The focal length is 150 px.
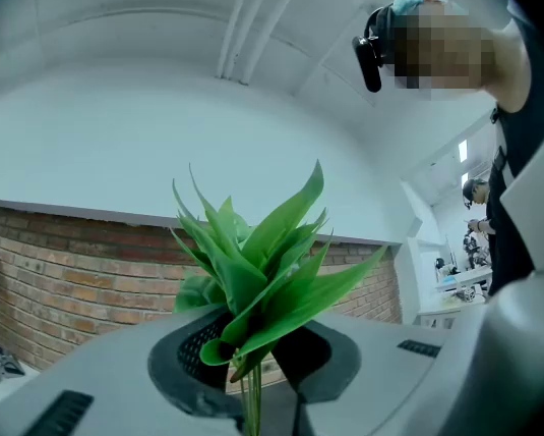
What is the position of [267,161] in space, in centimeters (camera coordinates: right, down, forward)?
(-1.8, -30.7, 81.0)

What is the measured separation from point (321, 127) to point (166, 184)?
1540 mm

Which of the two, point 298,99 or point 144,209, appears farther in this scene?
point 298,99

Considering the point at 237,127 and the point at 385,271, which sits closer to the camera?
the point at 237,127

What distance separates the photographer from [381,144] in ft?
5.63

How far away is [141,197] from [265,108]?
113.0 centimetres

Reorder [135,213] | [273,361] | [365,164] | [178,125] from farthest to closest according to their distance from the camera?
[365,164] → [178,125] → [273,361] → [135,213]

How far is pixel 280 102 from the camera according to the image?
50.92 inches

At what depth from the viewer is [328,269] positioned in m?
0.88

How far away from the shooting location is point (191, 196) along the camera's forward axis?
0.52 metres

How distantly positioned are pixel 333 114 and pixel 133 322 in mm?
2739

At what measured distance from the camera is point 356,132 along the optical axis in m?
2.05

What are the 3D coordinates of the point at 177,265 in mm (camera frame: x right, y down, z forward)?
(-368, 184, 513)

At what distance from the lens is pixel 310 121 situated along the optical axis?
4.547ft

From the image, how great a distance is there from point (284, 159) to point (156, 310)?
0.97 meters

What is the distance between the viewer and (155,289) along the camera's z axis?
43.4cm

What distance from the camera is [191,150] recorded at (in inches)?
24.01
